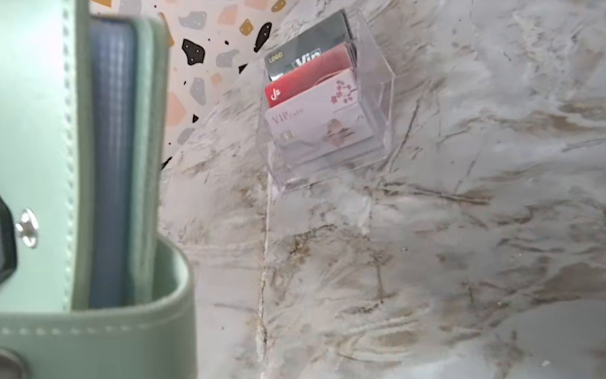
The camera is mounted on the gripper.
What distance separates point <428, 324> from the camera? Tell me briefly.
Around 31.0 cm.

Of the two, point <306, 316> and point <527, 23>, which one is farther back? Tell me briefly.
Point <527, 23>, by depth.

What depth does the camera see point <421, 309> at? Tell me briefly.
Point <421, 309> sits about 31.9 cm away.

Now determine: point <59, 161> or point <291, 157>, which is farther from the camera? Tell me briefly.
Point <291, 157> is more distant.

From this vantage point, how far off is point <406, 305>? Tell me briefly.
It's roughly 32.5 cm from the lens.

Estimate the real-world distance between point <59, 161> and point <406, 305>. Tell me briefly.
The distance is about 27.3 cm.

